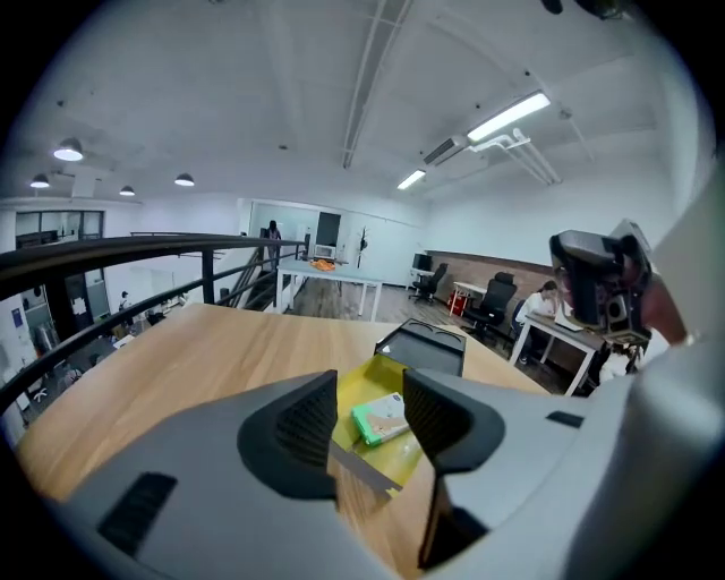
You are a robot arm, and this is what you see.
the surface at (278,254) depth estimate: 203 centimetres
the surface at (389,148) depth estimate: 320 centimetres
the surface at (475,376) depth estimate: 42 centimetres
